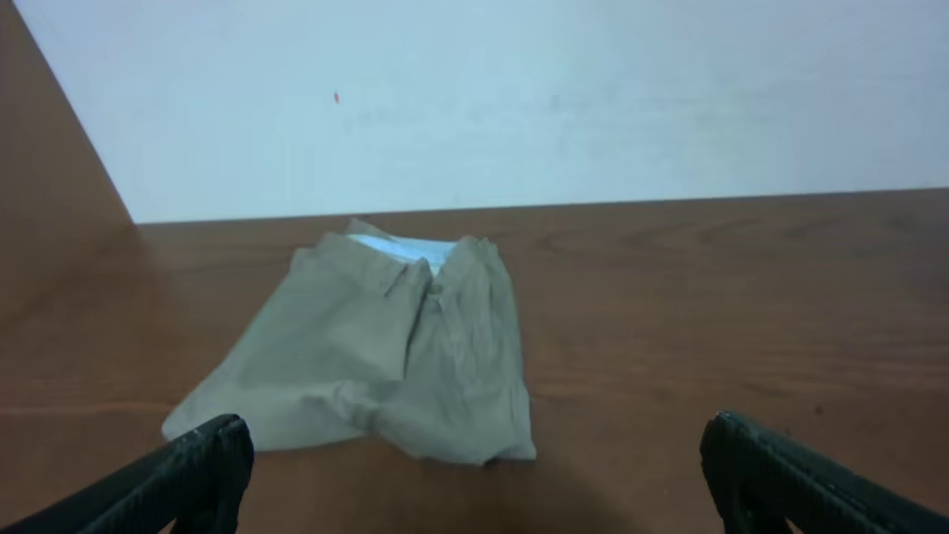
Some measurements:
The gap between the jaw tips and the cloth at column 377, row 349 is about 337 mm.
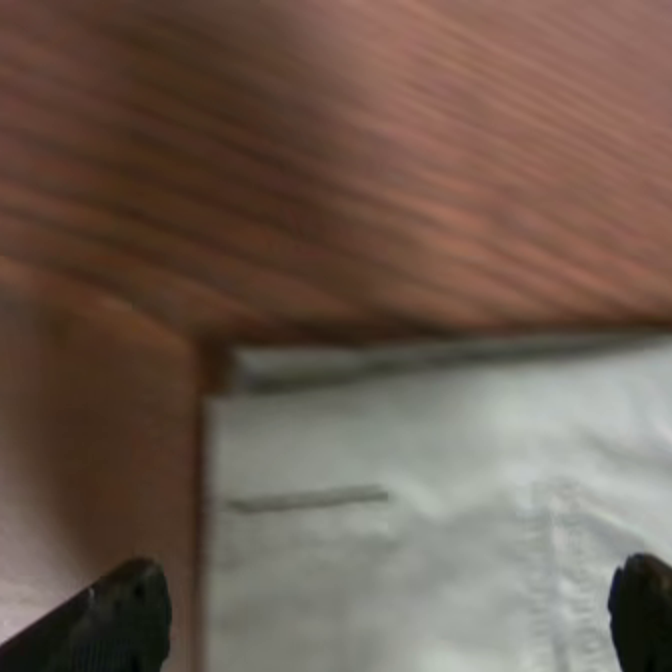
The gap between the jaw tips and the cloth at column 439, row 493 is about 123 mm.
